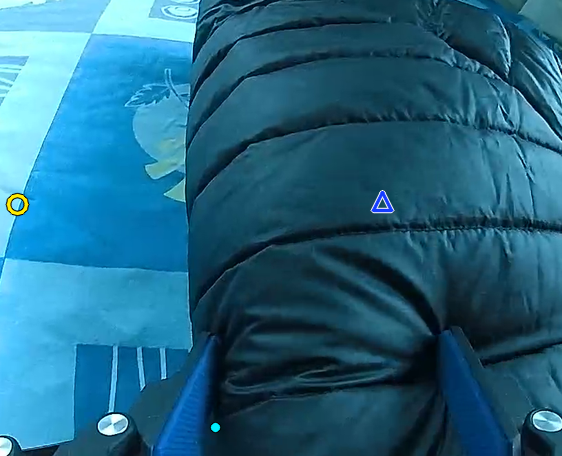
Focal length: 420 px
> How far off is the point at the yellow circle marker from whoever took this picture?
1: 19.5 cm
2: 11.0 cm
1
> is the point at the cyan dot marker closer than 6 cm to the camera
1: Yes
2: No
2
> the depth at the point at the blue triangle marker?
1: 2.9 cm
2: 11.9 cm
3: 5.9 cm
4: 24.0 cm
2
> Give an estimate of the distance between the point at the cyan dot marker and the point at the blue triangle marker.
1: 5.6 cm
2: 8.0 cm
2
